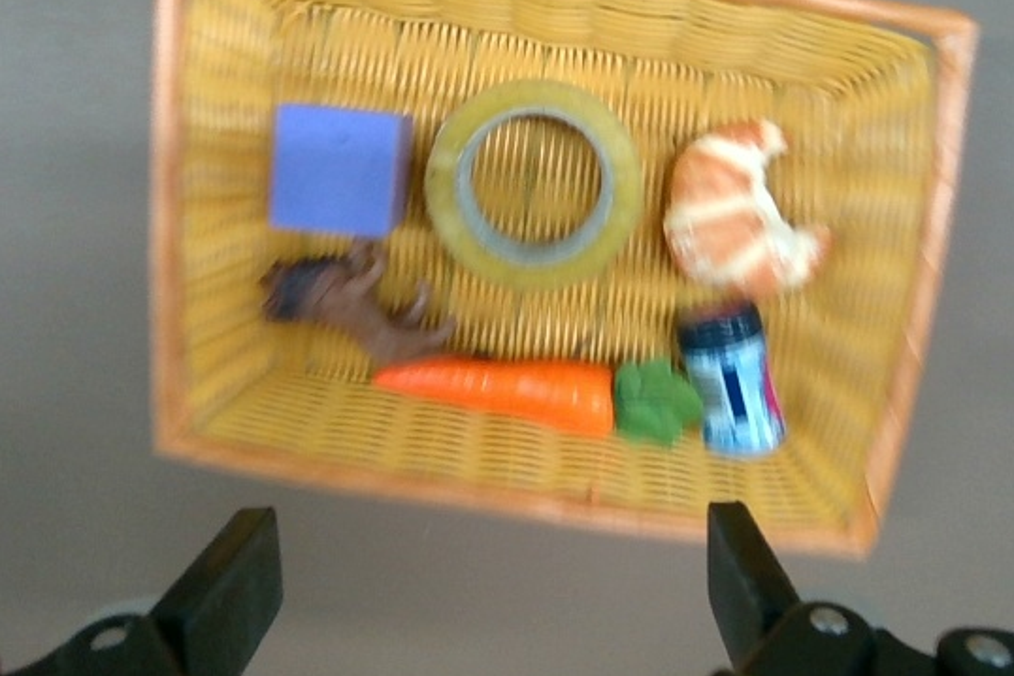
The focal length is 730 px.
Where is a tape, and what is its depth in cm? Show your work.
Position in the image: (528, 266)
Edges: (425, 185), (641, 185)
Apparent size = 641 - 425 = 216 px
True size ~ 11.2 cm
Depth = focal length * true size / apparent size = 730 * 11.2 / 216 = 37.9 cm
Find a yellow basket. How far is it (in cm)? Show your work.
Position in the image: (281, 6)
Edges: (153, 178), (935, 289)
Apparent size = sqrt((935 - 153)**2 + (289 - 178)**2) = 790 px
True size ~ 39.7 cm
Depth = focal length * true size / apparent size = 730 * 39.7 / 790 = 36.7 cm
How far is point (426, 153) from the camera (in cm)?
42.2
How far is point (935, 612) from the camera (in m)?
0.46
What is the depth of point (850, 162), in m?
0.41
